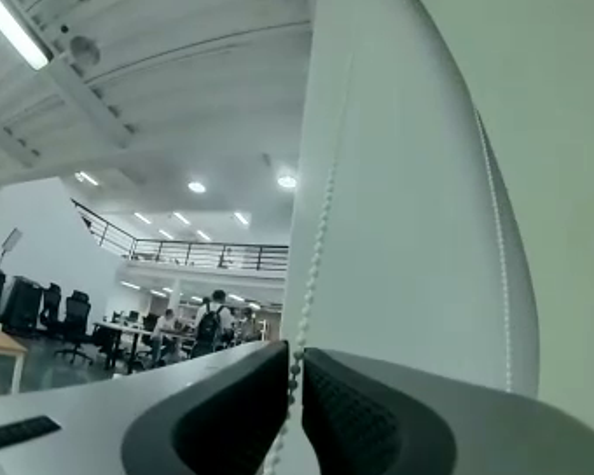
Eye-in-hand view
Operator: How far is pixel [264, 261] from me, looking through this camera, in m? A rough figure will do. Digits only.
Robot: 3.68
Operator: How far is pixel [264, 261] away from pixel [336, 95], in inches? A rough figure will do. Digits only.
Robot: 135
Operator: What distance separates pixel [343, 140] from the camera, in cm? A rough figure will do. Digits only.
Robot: 29
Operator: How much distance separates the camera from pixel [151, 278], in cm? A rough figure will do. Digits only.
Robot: 380
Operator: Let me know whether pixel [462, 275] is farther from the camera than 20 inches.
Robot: No
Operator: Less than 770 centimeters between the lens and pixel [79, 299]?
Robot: Yes
